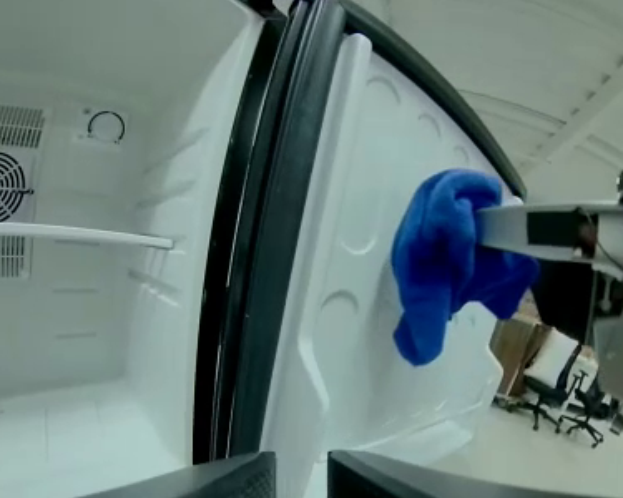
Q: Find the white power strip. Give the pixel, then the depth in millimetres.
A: white power strip not found
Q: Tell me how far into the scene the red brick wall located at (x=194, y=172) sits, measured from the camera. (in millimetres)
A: not in the image
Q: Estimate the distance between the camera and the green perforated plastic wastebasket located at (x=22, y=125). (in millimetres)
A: not in this picture
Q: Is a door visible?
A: yes
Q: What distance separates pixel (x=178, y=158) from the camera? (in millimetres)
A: 204
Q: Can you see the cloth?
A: yes
